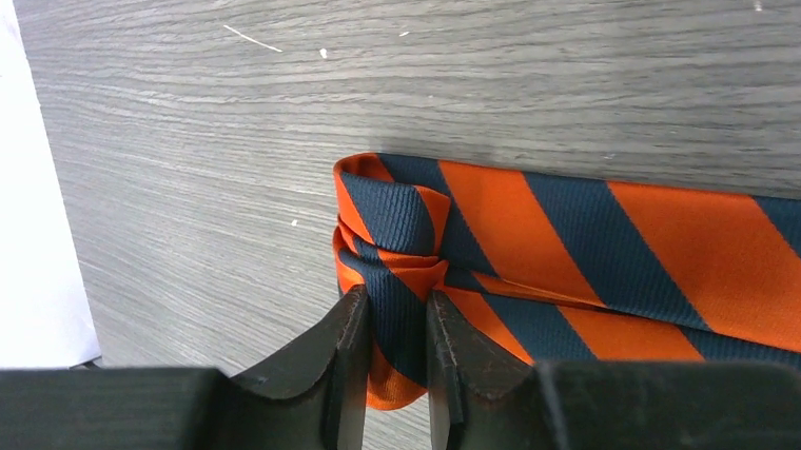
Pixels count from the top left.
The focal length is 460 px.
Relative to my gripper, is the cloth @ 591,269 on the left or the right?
Right.

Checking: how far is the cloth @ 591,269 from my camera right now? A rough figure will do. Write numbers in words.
Twelve centimetres.

